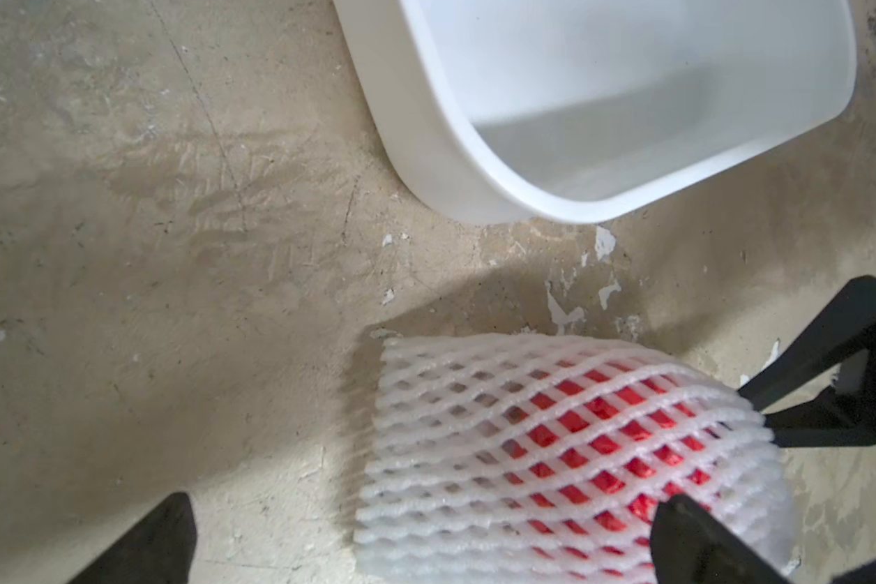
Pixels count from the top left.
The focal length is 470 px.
Relative to my fingers, the white tub seen at (591, 5) is on my right.
The end-effector-frame vertical offset from the gripper line to the white tub seen at (591, 5) comes out to 3.4 inches up.
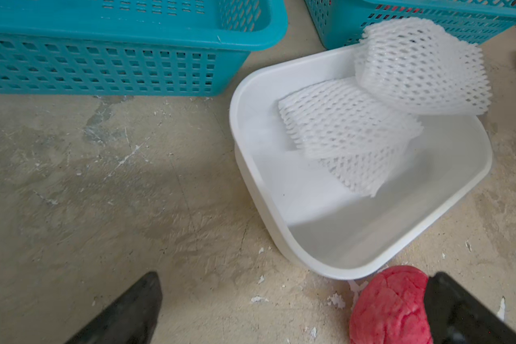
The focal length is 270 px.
Relative to my fingers, the teal basket seen at (162, 32) is on my left.
The end-effector-frame vertical offset from the gripper line to the teal basket seen at (162, 32) comes out to 2.6 inches up.
